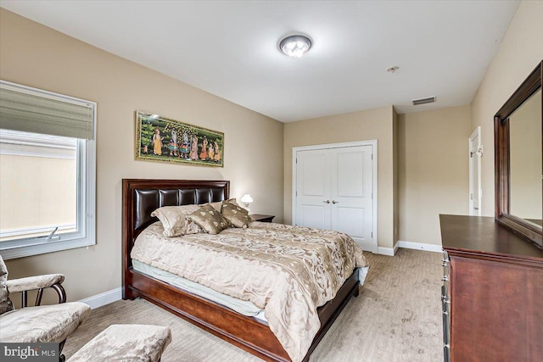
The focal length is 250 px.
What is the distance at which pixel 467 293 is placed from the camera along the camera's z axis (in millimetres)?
1069

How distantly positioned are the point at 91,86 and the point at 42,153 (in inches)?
31.1

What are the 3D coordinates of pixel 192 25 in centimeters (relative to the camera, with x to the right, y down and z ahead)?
(-70, -138, 218)

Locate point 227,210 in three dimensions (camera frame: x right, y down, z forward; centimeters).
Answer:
(-57, 39, 322)

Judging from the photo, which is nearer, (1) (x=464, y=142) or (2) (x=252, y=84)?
(2) (x=252, y=84)

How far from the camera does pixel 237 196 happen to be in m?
4.33

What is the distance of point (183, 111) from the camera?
341 cm

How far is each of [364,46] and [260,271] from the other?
2351mm

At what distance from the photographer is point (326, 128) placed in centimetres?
507

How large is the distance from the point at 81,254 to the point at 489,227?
347cm

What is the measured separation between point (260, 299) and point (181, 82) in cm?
297

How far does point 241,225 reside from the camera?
3.11 metres

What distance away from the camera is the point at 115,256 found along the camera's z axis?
2703 mm

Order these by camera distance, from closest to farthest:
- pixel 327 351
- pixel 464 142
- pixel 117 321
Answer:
pixel 327 351, pixel 117 321, pixel 464 142

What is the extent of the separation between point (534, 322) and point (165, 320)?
2.54 metres

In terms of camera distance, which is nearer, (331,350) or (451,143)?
(331,350)

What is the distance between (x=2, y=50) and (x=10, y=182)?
1072 mm

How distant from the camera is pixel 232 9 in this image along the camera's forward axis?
198 centimetres

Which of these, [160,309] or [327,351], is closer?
[327,351]

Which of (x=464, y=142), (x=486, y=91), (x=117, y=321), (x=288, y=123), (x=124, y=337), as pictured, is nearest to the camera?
(x=124, y=337)

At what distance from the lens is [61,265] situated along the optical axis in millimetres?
2309

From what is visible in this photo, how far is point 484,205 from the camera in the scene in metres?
3.14

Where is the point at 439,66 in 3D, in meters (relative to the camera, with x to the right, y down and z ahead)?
(1.98, -1.35, 2.90)
